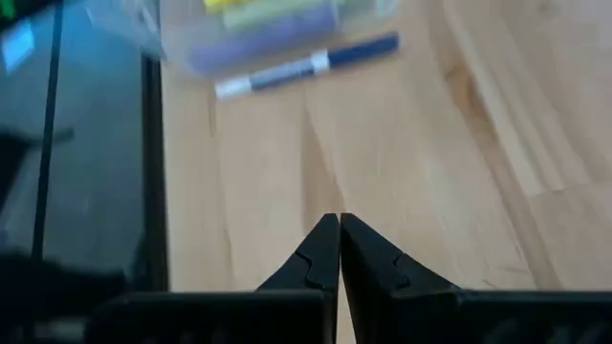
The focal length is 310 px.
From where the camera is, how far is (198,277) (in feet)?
0.689

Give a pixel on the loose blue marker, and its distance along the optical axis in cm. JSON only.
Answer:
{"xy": [306, 65], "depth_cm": 22.4}

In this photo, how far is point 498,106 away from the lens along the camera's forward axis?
0.175 m

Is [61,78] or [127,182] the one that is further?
[61,78]

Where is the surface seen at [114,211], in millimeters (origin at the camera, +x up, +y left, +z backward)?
(-31, 160, -248)

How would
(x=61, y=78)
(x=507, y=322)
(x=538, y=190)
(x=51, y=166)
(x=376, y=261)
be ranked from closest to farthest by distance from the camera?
(x=507, y=322), (x=376, y=261), (x=538, y=190), (x=51, y=166), (x=61, y=78)

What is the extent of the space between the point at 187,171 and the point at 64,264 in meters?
0.135

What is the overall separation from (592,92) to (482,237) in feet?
0.315

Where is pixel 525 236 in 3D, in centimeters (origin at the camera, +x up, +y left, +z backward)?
(-3.2, -10.8, -15.5)

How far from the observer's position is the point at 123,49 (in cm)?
29.9

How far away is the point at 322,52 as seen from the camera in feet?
0.731

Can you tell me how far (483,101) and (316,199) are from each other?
0.114 m

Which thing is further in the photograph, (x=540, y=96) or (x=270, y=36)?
(x=270, y=36)

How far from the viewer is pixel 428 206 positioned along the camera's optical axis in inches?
6.83

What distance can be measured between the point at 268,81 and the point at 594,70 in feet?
0.644

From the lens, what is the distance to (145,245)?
0.229 m

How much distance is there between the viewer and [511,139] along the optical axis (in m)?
0.168

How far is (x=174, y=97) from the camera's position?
0.260 m
